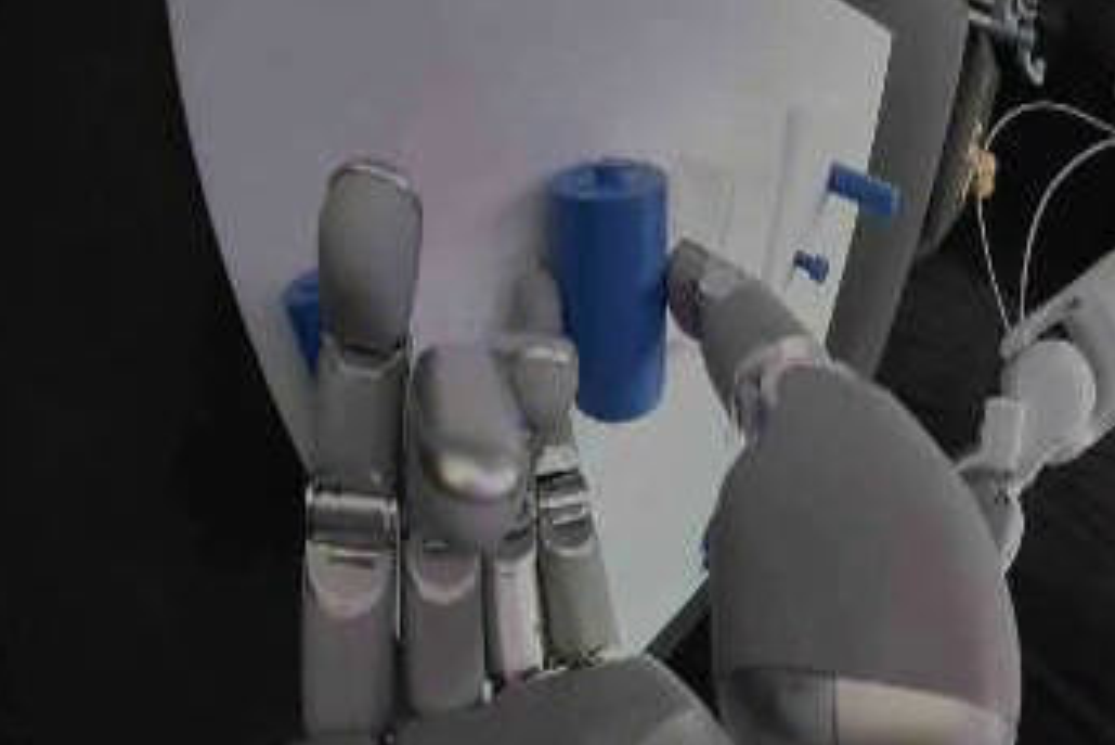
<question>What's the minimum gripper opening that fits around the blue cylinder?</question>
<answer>3.0 cm</answer>
